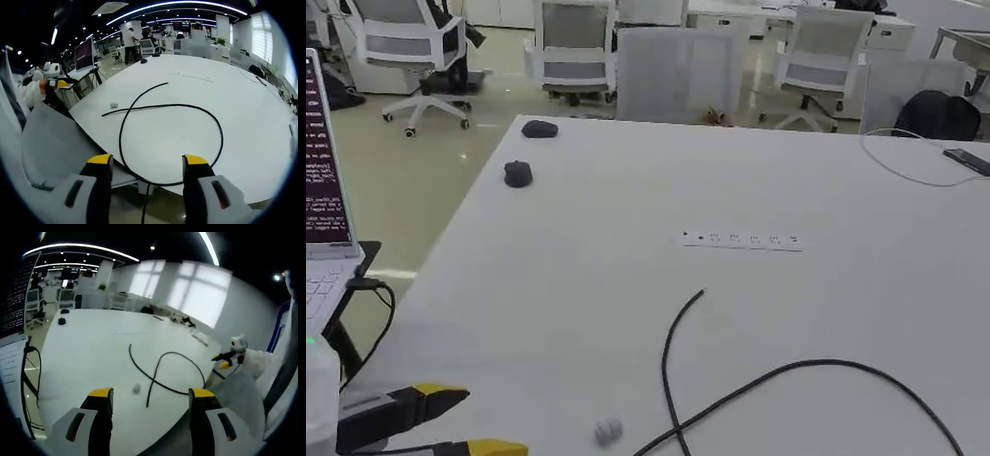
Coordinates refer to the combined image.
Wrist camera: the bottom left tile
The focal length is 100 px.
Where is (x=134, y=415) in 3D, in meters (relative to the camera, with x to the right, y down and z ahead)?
(-0.045, 0.201, 0.228)

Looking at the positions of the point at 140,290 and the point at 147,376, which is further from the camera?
the point at 140,290

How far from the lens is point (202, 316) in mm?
2215

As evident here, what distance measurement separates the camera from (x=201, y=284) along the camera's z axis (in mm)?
2006

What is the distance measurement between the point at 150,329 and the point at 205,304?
2.05 m

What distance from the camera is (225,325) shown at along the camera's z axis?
1843 mm

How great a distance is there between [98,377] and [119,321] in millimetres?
621

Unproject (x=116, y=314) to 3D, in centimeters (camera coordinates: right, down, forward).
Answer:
(-36.5, -33.2, 98.8)

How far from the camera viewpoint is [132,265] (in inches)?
139.51

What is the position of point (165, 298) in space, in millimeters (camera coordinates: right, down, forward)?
(489, -1441, 2828)

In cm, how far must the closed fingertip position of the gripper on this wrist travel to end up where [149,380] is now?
26.8

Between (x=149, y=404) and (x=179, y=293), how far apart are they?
114.86 inches

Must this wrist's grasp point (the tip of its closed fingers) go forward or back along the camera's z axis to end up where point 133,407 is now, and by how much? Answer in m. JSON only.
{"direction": "forward", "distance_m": 0.137}

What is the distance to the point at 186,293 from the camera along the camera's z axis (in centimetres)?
235.7

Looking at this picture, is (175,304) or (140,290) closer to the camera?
(175,304)

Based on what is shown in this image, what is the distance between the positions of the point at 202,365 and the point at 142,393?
50.7 cm

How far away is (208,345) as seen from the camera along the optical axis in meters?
1.21

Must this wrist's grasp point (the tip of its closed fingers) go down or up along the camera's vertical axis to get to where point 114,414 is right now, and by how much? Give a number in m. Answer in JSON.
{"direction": "down", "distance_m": 0.131}

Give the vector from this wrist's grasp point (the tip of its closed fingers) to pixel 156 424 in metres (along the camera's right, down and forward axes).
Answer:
(0.013, 0.172, 0.102)

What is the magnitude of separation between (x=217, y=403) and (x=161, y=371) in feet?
1.28

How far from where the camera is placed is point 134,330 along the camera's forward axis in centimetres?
75.9

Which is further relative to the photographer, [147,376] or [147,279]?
[147,279]

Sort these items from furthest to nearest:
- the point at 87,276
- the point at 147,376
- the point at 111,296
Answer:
the point at 111,296 > the point at 87,276 > the point at 147,376

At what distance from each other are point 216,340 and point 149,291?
2715 mm

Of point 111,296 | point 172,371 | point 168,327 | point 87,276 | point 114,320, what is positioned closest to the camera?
point 172,371

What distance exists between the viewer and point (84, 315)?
71.0 cm

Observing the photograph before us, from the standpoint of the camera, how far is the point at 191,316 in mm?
2419
